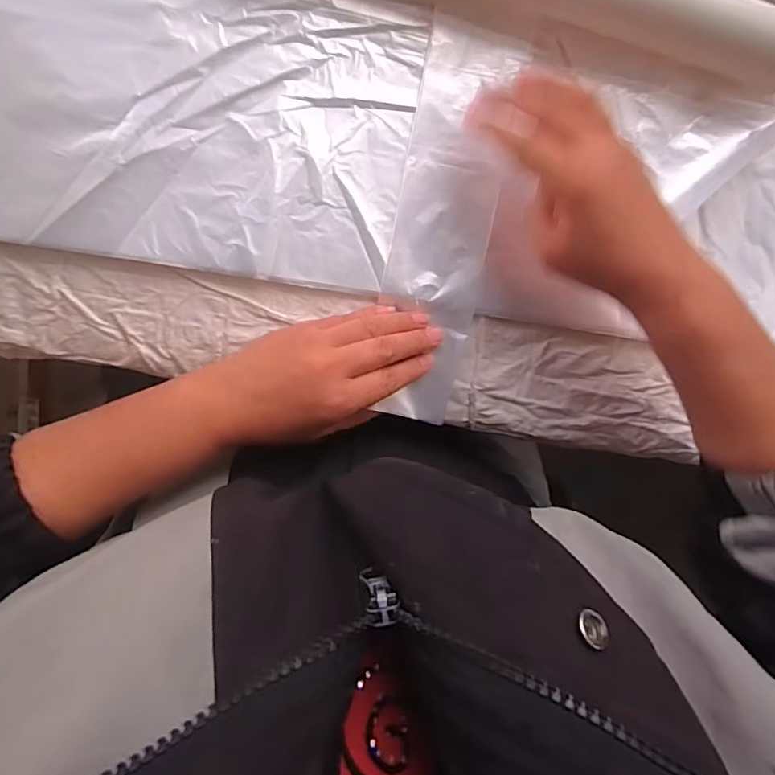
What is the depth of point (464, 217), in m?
0.321
